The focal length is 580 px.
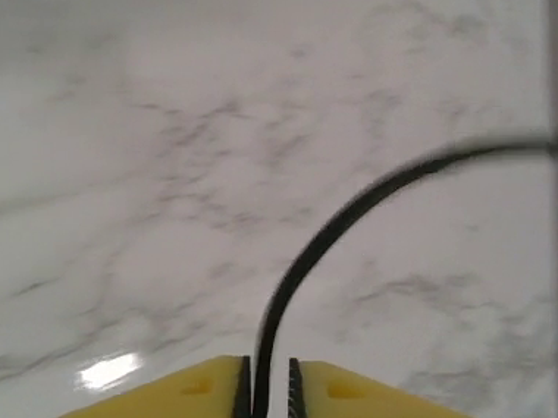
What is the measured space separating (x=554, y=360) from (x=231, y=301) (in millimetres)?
243

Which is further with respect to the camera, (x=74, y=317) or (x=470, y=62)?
(x=470, y=62)

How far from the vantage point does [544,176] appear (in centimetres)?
33.2

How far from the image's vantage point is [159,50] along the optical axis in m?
0.193

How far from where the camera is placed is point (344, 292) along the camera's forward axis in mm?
259

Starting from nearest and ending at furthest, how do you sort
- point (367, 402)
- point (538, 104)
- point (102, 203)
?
point (367, 402), point (102, 203), point (538, 104)

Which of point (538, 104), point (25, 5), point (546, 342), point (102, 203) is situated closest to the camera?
point (25, 5)

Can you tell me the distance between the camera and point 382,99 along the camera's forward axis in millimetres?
253

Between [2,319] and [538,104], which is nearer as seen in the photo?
[2,319]

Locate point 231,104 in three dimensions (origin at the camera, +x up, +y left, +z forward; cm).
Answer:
(3.9, 1.8, 21.2)

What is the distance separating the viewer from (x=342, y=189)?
0.249m

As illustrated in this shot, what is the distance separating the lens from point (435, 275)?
0.957ft

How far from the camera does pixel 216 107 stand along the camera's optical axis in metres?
0.209

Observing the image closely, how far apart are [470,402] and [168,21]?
25.8cm

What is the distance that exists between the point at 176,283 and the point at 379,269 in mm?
101

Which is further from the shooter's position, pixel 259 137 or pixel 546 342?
pixel 546 342

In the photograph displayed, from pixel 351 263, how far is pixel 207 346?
0.074 metres

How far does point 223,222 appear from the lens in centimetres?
21.9

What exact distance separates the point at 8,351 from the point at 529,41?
0.284m

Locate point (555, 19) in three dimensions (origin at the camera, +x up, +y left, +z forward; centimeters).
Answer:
(12.0, -17.5, 36.1)

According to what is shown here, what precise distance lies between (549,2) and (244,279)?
27.6cm

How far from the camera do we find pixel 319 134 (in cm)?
23.7

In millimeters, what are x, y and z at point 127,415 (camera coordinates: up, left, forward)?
(-26, 19, 74)
